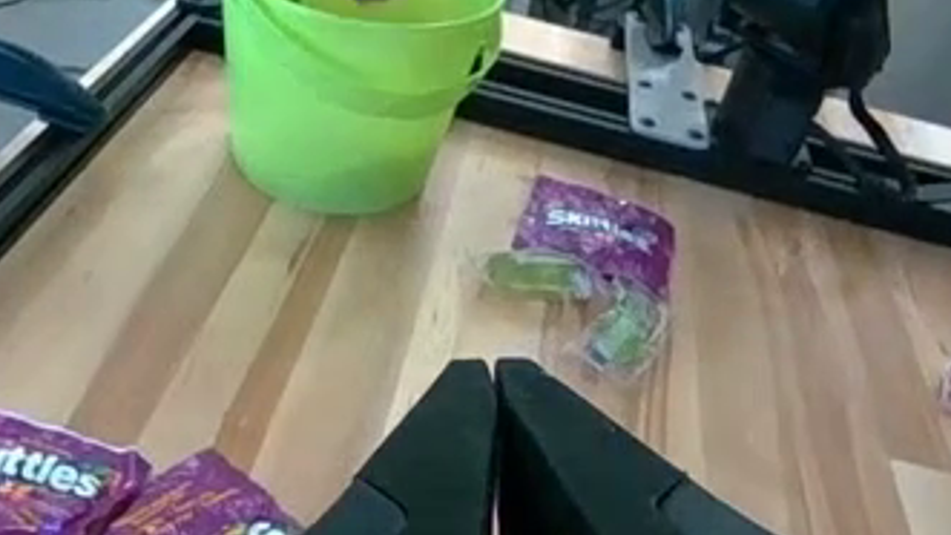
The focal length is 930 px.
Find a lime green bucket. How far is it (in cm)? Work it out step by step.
Pixel: (354, 73)
Endpoints: (228, 60), (492, 60)
Size in the image = 492 - 228 = 264 px
True size ~ 12.8 cm
Distance from the camera = focal length * true size / size in the image = 930 * 12.8 / 264 = 45.1 cm
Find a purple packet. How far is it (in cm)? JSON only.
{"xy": [15, 484], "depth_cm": 31.5}
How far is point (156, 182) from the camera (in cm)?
47.9
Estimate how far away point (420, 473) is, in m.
0.07
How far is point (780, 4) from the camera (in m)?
0.51
